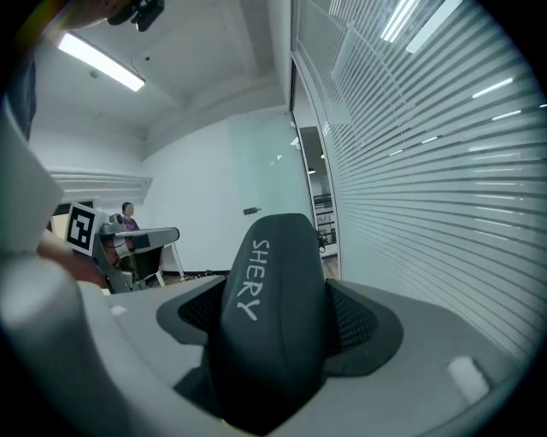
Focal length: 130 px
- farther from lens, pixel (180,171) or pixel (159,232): Pixel (180,171).
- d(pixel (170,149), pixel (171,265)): 2.2m.
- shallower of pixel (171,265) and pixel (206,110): Pixel (206,110).
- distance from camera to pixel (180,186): 1.8m.
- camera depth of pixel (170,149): 1.8m.
